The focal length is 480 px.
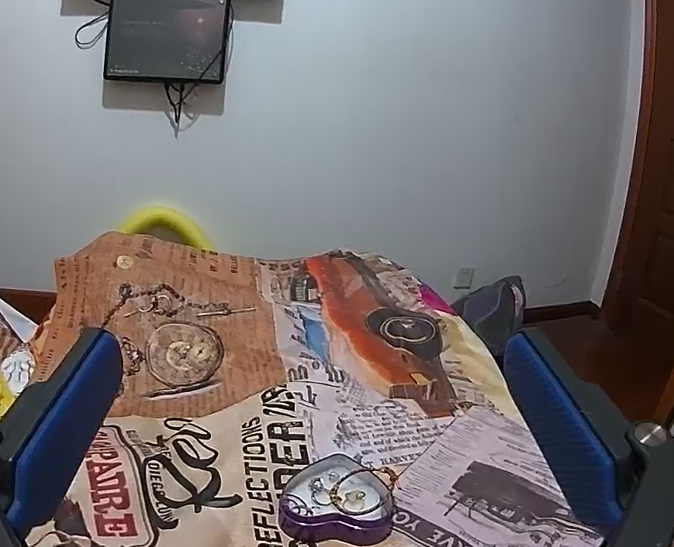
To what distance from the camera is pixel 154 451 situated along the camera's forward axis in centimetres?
45.7

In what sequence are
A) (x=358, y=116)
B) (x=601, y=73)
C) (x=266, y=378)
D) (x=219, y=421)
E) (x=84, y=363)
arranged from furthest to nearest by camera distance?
(x=601, y=73), (x=358, y=116), (x=266, y=378), (x=219, y=421), (x=84, y=363)

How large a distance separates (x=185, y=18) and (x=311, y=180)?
69.8 centimetres

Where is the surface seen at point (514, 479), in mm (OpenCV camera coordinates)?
(188, 224, 451)

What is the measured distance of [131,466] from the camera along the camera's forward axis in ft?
1.382

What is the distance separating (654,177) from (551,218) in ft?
1.792

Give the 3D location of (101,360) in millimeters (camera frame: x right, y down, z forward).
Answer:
(-54, 22, 100)

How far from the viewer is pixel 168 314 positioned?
773 millimetres

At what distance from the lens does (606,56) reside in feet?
5.843

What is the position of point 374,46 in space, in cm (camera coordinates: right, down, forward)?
(13.6, -77.8, 151.4)

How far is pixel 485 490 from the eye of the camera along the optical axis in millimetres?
439

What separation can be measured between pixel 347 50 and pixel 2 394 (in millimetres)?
1432

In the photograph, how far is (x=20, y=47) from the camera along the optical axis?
118.9 cm

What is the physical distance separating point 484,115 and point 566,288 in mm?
1024

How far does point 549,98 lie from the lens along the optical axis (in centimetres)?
177.4

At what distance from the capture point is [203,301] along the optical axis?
0.821 m

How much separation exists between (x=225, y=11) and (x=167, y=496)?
135.8cm

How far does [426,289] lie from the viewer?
3.456 feet

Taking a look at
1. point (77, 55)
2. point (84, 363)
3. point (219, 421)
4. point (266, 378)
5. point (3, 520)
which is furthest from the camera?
point (77, 55)

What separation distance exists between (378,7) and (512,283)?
3.831 feet

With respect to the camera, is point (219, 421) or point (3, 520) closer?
point (3, 520)

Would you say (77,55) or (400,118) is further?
(400,118)
